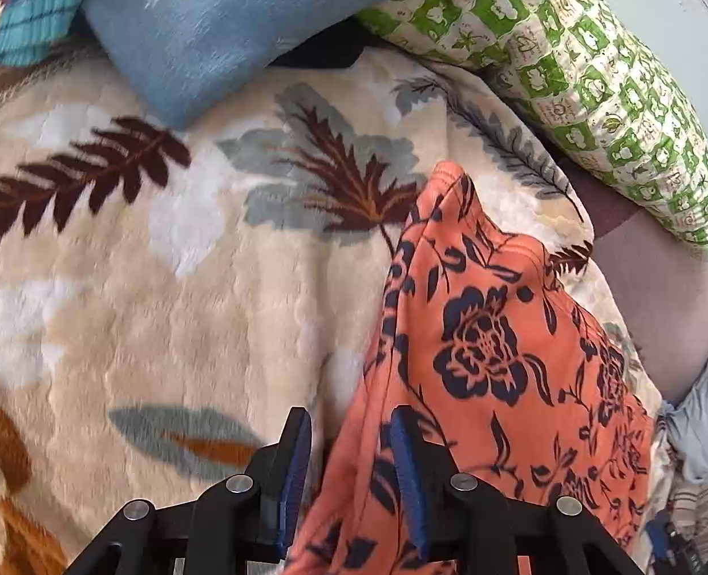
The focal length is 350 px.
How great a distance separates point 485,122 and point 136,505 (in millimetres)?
374

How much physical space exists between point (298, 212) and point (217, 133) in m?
0.068

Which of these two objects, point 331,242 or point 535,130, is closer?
point 331,242

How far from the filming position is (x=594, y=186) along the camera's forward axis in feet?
1.315

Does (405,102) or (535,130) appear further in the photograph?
(535,130)

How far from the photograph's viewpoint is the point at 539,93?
27.1cm

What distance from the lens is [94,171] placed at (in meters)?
0.137

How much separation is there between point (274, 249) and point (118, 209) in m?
0.082

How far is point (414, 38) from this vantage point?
25.4cm

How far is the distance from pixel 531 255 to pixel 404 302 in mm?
116

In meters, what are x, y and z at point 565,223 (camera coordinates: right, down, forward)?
(0.224, -0.072, 0.332)

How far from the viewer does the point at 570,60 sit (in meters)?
0.238

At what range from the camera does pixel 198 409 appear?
13.4cm

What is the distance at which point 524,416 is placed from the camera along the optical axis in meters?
0.193

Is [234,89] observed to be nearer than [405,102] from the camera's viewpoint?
Yes

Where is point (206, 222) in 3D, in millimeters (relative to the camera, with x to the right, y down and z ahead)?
(-71, -33, 164)

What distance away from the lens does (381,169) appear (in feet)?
0.775

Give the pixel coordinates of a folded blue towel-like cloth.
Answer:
(243,16)

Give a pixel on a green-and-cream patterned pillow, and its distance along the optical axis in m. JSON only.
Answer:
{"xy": [602, 100], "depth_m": 0.253}
